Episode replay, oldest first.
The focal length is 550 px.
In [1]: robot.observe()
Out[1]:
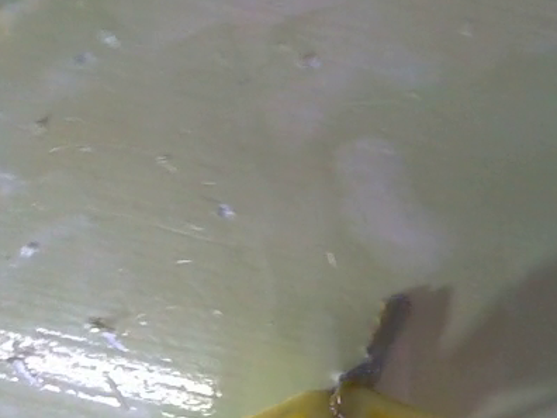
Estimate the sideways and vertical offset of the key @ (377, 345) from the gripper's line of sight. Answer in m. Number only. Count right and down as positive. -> (0.007, -0.007)
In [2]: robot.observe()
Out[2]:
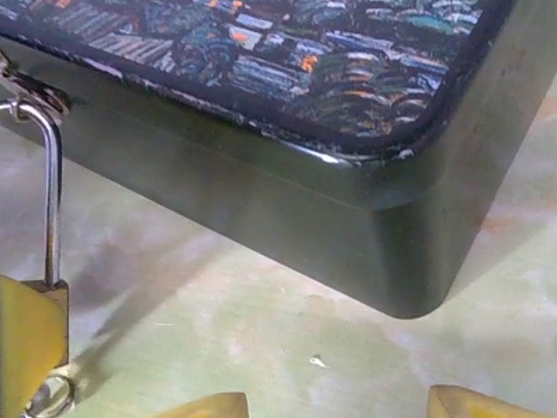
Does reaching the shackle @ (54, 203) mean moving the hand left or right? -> left
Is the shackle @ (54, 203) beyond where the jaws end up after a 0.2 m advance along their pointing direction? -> nope
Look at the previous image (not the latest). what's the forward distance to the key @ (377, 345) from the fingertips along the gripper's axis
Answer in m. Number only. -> 0.011
